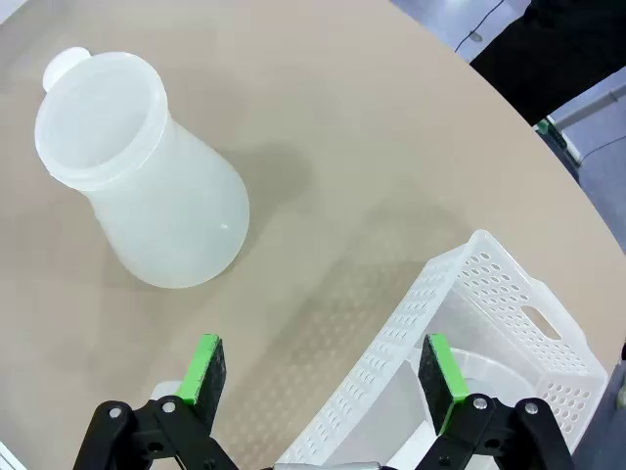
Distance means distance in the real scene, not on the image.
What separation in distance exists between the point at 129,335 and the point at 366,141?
0.243 m

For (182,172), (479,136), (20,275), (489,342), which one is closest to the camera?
(182,172)

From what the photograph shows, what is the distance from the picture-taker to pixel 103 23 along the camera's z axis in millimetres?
259

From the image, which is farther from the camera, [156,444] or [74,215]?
[74,215]

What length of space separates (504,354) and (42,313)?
404 mm

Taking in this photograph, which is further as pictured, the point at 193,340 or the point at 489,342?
the point at 489,342

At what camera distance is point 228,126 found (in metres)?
0.268

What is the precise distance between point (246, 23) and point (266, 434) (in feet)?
1.154

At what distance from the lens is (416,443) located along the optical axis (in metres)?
0.261

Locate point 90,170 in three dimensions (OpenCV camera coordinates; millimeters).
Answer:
(-66, -20, 89)

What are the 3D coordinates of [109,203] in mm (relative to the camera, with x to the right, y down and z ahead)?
(-73, -13, 111)

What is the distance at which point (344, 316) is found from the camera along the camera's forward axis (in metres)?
0.265

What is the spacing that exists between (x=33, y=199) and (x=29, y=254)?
1.82 inches

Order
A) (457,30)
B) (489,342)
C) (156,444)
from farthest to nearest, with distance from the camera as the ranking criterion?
(457,30) > (489,342) > (156,444)

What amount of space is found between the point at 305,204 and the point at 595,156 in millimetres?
1842

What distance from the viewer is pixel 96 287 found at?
0.234 metres

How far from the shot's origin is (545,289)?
216 millimetres

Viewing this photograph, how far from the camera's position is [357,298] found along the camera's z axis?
0.269 meters

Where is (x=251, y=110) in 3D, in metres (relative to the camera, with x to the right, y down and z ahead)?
(-0.051, -0.106, 0.273)

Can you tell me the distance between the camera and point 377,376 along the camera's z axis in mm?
201

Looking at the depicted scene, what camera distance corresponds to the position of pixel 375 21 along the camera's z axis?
0.307 m

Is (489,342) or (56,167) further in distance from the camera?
(489,342)

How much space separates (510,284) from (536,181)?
157 millimetres
